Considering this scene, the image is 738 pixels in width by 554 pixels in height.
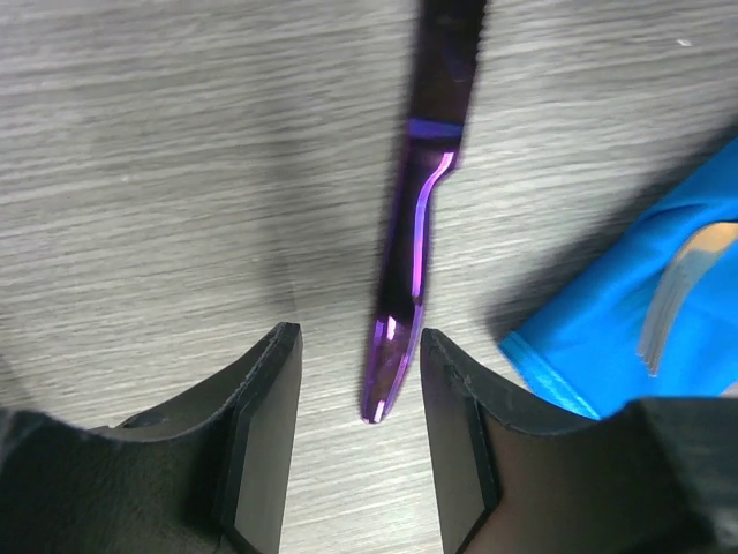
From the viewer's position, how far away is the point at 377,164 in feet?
0.459

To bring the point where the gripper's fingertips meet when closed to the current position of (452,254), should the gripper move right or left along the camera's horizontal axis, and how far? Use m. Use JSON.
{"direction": "right", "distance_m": 0.032}

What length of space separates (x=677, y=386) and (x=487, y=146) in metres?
0.117

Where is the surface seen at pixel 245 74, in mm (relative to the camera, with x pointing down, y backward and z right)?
(-57, -124, -35)

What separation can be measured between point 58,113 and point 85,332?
0.070 meters

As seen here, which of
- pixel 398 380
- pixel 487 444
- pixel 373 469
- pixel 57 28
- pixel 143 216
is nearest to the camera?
pixel 487 444

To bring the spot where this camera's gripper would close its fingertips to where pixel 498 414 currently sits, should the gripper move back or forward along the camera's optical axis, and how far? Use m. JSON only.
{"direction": "back", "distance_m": 0.075}

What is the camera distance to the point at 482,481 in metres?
0.072

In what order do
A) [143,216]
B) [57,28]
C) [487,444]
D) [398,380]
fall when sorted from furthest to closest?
1. [398,380]
2. [143,216]
3. [57,28]
4. [487,444]

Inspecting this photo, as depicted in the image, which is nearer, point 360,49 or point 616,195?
point 360,49

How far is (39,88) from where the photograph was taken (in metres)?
0.119

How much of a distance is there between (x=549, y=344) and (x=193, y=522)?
0.124 meters

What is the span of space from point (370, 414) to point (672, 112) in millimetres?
149

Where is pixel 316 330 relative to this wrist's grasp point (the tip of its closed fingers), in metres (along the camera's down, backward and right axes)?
(0.000, -0.013, -0.016)

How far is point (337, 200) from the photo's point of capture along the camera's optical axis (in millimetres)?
143

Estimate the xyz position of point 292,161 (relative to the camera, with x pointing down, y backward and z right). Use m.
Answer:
(-0.036, -0.136, -0.023)

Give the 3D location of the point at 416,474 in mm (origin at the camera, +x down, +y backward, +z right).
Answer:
(87, -200, 21)

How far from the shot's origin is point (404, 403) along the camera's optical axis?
0.596 feet

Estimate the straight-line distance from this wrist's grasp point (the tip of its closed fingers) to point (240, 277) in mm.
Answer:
44

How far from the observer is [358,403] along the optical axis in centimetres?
17.8

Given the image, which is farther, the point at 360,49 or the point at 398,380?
the point at 398,380

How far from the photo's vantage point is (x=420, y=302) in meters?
0.160

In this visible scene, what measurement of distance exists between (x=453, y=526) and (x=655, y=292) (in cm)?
11.0

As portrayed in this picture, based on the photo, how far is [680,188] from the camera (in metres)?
0.148

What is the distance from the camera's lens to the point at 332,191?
141 mm

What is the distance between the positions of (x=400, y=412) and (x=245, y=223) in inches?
3.84

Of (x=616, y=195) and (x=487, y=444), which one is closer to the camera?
(x=487, y=444)
